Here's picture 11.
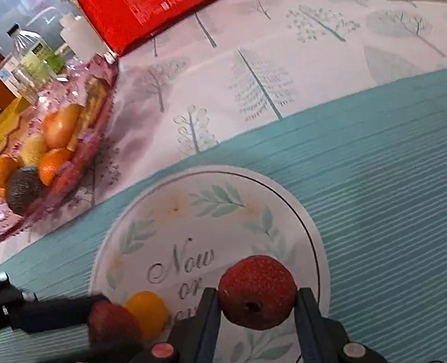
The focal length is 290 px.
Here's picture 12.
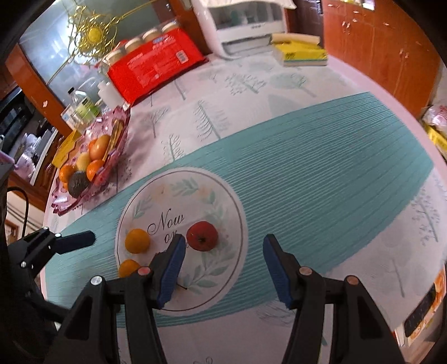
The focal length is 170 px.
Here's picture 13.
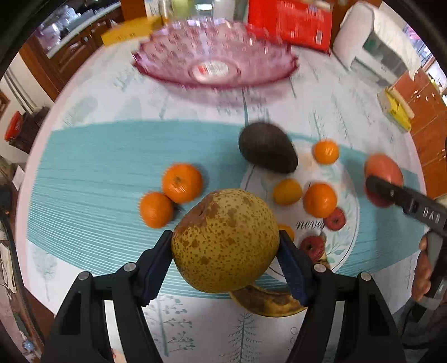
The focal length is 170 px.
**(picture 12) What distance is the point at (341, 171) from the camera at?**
18.5 centimetres.

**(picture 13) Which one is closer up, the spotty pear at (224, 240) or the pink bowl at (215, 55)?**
The spotty pear.

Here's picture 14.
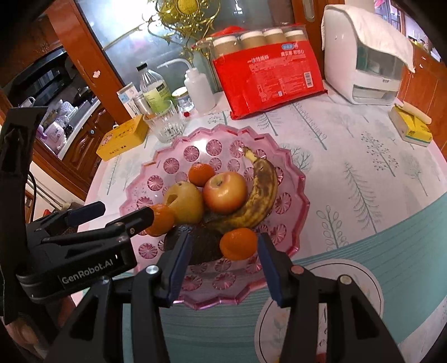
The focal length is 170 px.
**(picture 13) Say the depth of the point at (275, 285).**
17.4 centimetres.

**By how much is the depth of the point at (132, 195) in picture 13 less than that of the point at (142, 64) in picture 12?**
16.0 centimetres.

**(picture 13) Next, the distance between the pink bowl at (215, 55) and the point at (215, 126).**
18.1 centimetres.

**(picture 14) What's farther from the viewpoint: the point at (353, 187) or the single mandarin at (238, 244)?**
The point at (353, 187).

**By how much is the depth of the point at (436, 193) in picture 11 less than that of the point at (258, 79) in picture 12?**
16.1 centimetres.

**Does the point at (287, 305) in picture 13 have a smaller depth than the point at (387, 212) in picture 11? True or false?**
True.

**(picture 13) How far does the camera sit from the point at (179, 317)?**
15.5 centimetres.

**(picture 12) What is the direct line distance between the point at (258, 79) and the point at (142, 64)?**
34.0 centimetres.

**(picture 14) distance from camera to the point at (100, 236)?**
9.0 centimetres.

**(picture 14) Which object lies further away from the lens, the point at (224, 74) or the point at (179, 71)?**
The point at (179, 71).

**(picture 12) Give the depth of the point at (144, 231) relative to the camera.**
20.2 centimetres.

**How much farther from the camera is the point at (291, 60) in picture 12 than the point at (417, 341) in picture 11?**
19.3 centimetres.

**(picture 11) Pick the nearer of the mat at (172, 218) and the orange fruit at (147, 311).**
The orange fruit.

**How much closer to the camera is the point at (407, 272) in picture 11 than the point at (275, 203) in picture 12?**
4.6 centimetres.

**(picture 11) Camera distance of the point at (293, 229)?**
19.0 centimetres.

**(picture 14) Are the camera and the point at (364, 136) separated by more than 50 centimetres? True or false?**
False.

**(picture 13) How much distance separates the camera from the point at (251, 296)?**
14.9 centimetres.

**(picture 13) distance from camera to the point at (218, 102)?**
24.0 centimetres.

